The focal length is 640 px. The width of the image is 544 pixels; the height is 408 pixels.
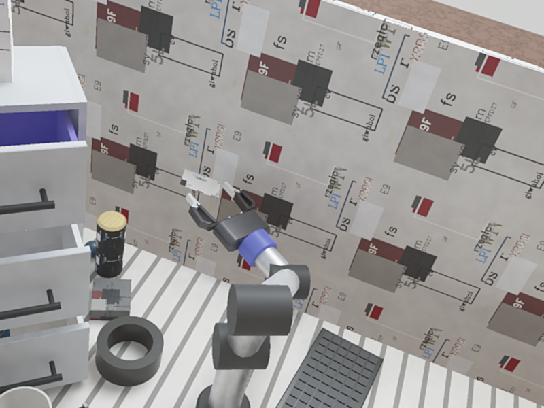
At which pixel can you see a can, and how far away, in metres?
(110, 244), 1.186 metres

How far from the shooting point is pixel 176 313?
3.995 feet

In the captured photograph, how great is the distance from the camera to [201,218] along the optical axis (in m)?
1.276

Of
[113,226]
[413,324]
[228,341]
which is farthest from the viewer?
[413,324]

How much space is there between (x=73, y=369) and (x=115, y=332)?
107 millimetres

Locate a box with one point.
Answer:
(110, 298)

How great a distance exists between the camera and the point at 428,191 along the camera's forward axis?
128.3cm

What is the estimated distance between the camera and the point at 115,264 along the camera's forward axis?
4.019ft

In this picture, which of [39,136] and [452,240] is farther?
[452,240]

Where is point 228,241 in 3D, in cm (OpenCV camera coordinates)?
(-8.6, 7.4, 126.0)

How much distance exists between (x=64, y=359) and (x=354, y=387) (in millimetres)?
502

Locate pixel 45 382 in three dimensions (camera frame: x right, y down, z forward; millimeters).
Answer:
(-338, 266, 960)

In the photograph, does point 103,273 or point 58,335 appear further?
point 103,273

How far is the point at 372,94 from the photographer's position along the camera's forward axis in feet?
3.951

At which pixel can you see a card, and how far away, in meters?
[200,183], 1.360 meters

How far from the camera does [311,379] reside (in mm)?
1143

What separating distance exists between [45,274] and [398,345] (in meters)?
0.934

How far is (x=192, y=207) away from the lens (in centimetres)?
128.7

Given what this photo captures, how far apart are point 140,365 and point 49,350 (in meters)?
0.154

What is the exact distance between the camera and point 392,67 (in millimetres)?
1163
